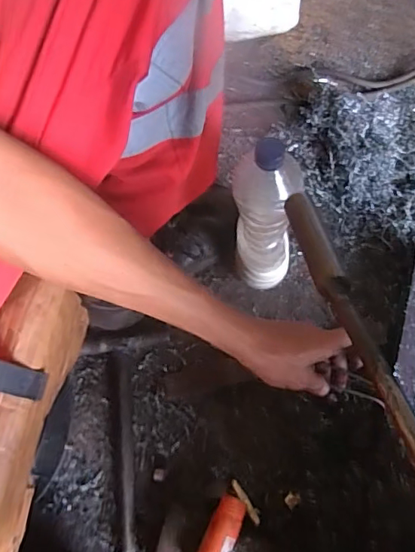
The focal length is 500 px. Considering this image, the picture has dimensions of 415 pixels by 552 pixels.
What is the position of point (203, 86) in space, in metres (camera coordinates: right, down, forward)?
(-0.003, -0.191, 0.489)

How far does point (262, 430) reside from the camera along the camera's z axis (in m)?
0.698

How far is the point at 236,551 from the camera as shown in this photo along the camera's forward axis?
61.9 cm

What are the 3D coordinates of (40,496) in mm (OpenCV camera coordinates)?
(-203, 270, 693)

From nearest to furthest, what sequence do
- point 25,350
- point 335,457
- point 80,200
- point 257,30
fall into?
point 80,200 → point 25,350 → point 335,457 → point 257,30

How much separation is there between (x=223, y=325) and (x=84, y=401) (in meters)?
0.354

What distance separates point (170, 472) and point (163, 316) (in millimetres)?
321

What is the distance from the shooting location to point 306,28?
950mm

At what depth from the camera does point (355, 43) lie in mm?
929

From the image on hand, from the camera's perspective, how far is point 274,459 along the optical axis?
67.8 cm

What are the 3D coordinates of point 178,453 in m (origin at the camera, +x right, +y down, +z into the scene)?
(-0.033, 0.228, 0.697)

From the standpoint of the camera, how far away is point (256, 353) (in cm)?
47.3

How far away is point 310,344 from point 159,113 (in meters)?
0.285

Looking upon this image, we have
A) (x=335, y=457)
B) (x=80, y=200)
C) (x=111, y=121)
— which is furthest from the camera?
(x=335, y=457)

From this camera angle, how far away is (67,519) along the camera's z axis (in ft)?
2.244

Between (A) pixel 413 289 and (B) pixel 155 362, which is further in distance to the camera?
(B) pixel 155 362

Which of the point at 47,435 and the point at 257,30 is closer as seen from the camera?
the point at 47,435

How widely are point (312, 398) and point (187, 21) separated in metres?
0.505

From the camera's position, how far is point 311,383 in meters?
0.507

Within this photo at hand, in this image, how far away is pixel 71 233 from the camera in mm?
385

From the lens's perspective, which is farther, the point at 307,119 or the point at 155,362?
the point at 307,119

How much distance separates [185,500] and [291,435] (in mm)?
152

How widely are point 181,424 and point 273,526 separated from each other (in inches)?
6.70
